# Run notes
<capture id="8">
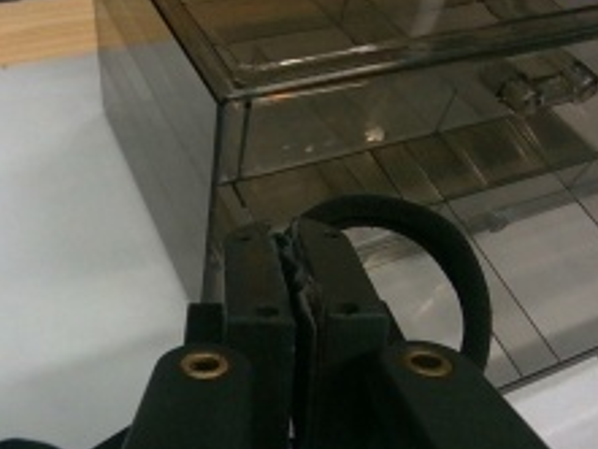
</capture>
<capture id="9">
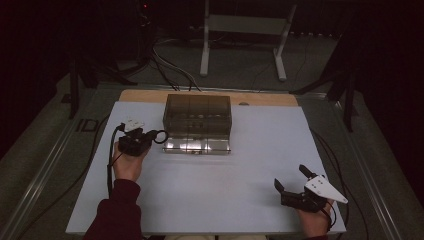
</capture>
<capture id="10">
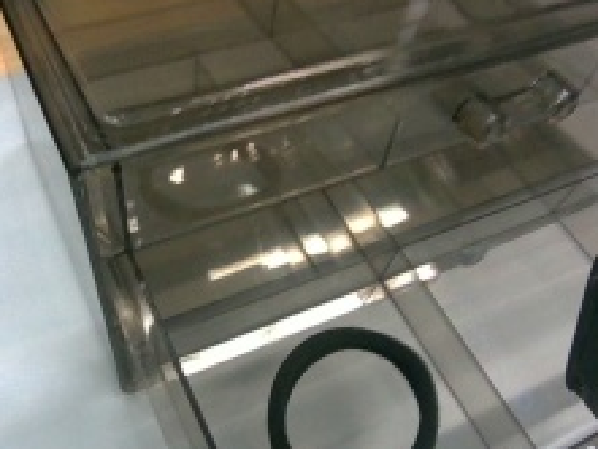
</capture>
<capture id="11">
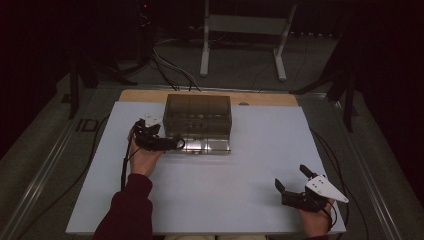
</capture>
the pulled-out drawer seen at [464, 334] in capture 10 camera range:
22.0 centimetres
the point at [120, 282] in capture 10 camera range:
13.8 centimetres
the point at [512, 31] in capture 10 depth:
16.1 centimetres
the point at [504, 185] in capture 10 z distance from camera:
20.2 centimetres
